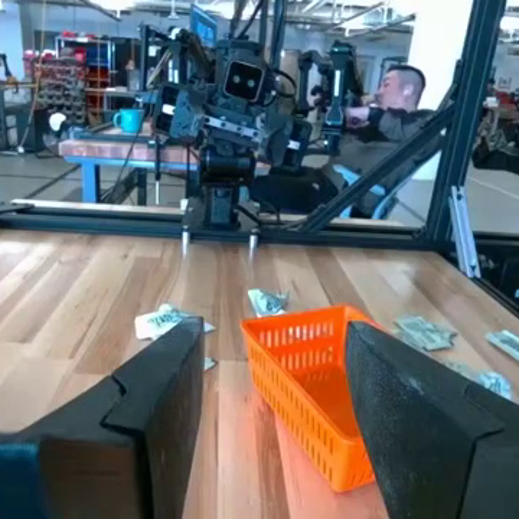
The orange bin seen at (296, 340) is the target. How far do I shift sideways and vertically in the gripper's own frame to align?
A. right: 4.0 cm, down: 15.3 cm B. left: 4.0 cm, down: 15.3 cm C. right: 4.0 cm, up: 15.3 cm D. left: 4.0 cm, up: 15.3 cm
A. right: 4.0 cm, down: 15.3 cm

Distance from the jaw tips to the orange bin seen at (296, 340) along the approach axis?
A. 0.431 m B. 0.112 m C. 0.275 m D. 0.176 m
C. 0.275 m

